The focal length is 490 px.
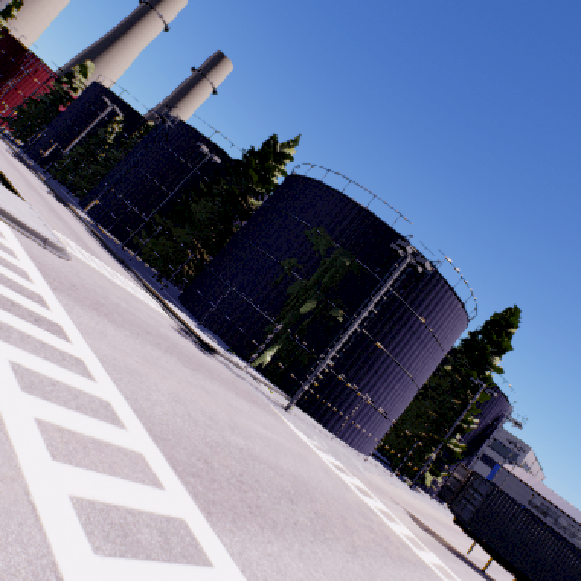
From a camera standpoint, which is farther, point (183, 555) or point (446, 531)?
point (446, 531)

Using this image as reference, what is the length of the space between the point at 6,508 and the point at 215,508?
12.4ft

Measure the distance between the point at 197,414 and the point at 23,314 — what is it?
14.7 feet

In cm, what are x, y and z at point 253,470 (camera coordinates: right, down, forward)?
(-76, 405, 1130)

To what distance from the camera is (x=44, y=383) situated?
24.9ft

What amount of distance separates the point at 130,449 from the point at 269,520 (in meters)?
3.07

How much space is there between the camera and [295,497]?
1172cm

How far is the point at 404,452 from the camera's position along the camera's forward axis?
3945 centimetres

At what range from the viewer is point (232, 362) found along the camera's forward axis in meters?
24.9

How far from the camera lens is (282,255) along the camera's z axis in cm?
3142

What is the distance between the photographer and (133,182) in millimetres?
46260

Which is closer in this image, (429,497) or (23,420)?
(23,420)

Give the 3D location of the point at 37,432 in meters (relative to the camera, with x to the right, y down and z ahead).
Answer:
(-2.94, 1.67, 6.21)

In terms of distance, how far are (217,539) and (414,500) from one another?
1124 inches

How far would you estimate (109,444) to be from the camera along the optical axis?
7.27m

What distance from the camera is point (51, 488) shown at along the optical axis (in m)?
5.39

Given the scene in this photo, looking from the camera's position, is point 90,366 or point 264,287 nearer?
point 90,366

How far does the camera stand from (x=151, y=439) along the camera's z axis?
8.57 m

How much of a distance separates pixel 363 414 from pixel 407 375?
400cm

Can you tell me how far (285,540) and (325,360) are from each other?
15.5 m

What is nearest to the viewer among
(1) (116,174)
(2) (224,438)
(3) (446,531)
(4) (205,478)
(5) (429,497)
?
(4) (205,478)

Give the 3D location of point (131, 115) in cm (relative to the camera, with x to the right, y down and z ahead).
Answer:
(-1862, -2114, 6074)

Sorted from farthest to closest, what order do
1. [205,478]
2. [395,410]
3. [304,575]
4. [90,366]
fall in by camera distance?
[395,410] → [90,366] → [205,478] → [304,575]
